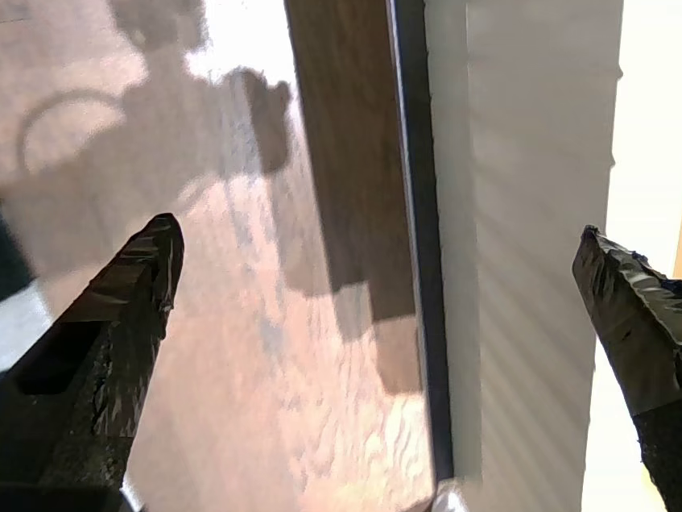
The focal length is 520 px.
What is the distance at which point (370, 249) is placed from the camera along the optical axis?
59.1cm

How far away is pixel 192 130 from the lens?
1.691ft

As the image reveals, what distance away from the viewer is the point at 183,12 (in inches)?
18.70

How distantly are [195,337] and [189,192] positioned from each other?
0.574 ft

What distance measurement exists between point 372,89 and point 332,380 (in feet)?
1.15

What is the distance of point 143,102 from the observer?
500 millimetres

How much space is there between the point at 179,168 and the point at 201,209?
4.7 centimetres

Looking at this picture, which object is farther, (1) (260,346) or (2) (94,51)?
(1) (260,346)

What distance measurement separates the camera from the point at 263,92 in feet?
1.67

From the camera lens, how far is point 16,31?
462 mm

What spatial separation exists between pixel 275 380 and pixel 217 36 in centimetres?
39.4

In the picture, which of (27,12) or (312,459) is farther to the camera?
(312,459)

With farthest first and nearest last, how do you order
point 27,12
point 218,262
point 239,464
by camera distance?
point 239,464 → point 218,262 → point 27,12

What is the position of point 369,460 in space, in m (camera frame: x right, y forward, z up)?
(0.040, 0.723, -0.288)

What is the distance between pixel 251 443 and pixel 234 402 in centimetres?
7.2

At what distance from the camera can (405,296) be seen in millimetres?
620

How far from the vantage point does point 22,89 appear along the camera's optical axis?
1.575ft

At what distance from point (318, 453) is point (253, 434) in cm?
9.7

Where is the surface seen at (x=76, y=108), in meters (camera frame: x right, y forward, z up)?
(-0.251, 0.493, 0.140)

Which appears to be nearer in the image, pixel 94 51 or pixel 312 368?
pixel 94 51

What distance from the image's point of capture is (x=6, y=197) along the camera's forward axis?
0.51 meters

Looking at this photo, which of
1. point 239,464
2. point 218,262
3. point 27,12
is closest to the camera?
point 27,12

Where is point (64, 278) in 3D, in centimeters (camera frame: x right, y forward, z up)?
(-29.9, 55.4, -2.5)
